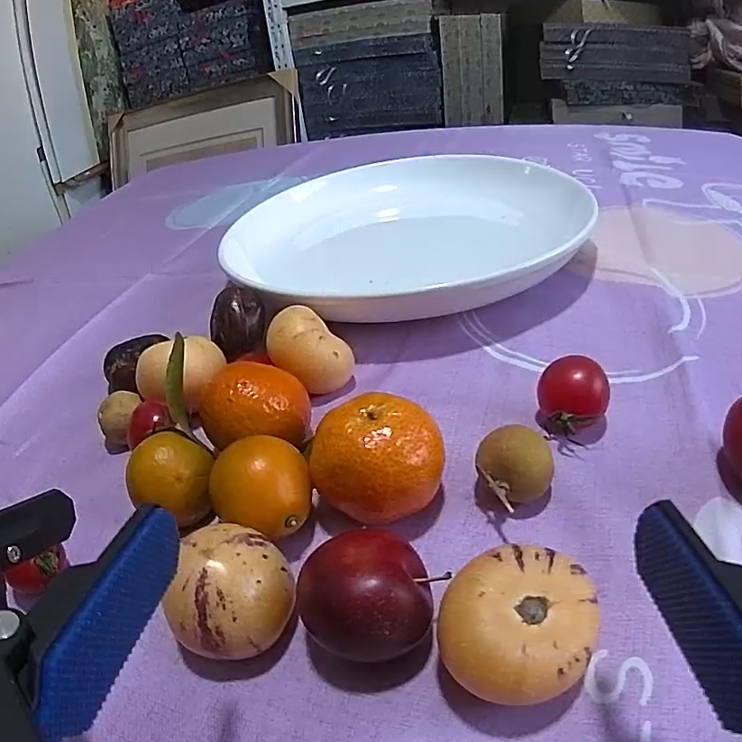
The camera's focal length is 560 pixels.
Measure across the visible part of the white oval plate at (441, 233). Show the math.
Real size ≈ 24.1 cm
Edges: (219, 263), (597, 215)
Apparent size = √((597 - 219)² + (263 - 215)²) = 381 px
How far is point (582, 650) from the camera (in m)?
0.12
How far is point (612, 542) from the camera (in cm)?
17.6
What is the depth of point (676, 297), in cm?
30.4
